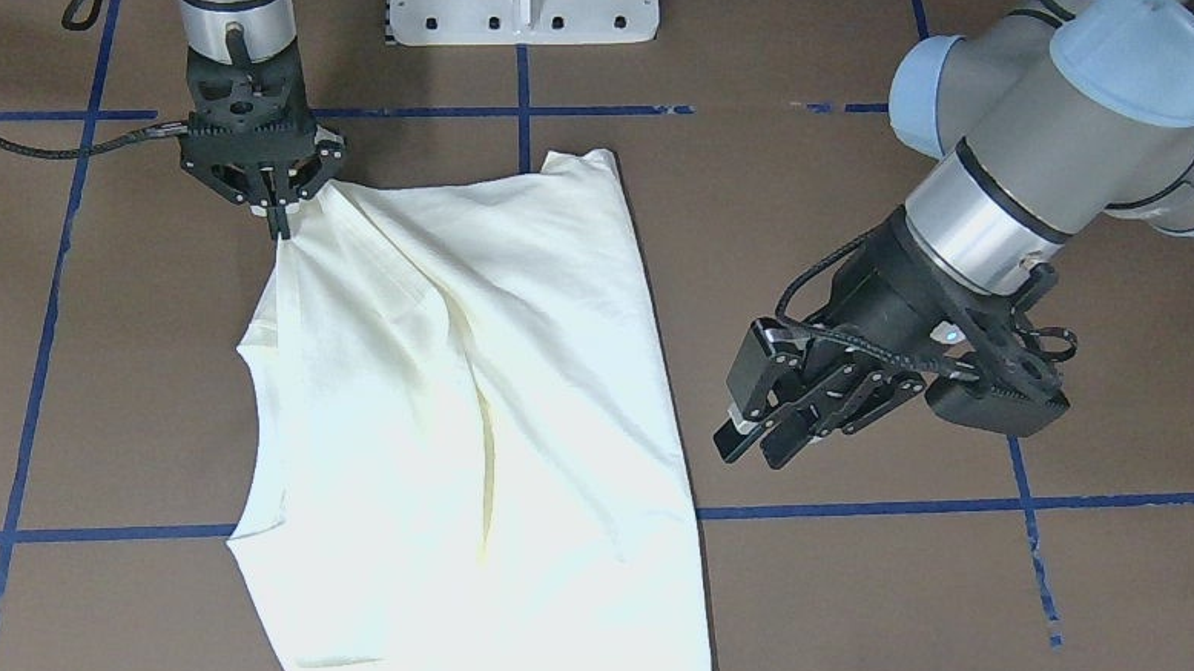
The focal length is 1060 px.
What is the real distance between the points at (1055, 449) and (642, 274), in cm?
37.5
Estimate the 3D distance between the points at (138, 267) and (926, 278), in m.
0.68
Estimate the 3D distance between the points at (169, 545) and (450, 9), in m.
0.56
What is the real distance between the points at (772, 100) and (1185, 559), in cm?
53.9
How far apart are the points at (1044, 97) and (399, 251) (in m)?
0.55
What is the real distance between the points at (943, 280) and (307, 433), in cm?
51.7
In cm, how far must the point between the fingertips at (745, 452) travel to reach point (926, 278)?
18.0
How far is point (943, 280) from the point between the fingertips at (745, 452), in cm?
18.5
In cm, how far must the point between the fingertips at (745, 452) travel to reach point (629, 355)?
22.7
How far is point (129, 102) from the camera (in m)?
0.98
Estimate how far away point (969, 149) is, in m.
0.53
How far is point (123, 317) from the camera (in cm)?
88.8
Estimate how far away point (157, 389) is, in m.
0.86
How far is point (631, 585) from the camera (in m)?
0.80
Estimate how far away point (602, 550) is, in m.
0.80
